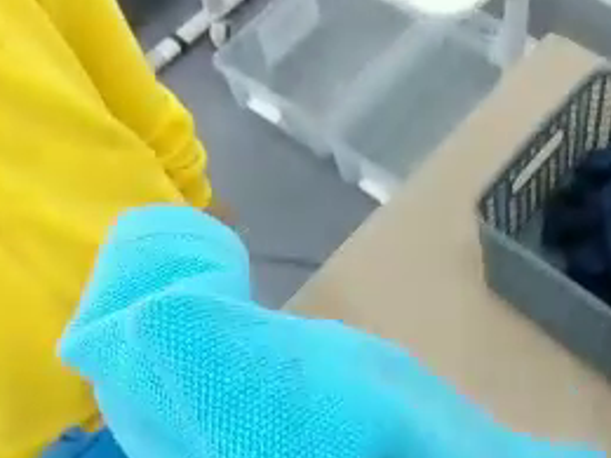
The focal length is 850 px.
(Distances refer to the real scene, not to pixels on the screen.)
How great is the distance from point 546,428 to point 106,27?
56.4cm

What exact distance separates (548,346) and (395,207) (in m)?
0.217

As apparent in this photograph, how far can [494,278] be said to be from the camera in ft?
2.594

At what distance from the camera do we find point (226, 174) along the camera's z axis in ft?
6.777

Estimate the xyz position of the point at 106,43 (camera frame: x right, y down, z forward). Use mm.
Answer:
(-194, -183, 806)

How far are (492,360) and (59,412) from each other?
0.444 meters

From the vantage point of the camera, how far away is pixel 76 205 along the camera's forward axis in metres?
0.768

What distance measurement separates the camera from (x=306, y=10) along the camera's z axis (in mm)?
2197

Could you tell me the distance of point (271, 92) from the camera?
1977mm

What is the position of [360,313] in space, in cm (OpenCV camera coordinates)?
(5.4, 8.3, 82.9)

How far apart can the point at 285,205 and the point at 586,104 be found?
4.064ft

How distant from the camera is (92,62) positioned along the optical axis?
0.805 meters

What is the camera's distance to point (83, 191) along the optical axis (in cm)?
77.5

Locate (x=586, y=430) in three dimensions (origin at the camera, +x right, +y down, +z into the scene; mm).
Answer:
(256, 183, 730)

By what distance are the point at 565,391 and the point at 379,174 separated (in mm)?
1128

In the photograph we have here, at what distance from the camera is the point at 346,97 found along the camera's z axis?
1997mm

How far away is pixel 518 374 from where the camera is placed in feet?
2.527

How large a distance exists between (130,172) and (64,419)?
0.272m
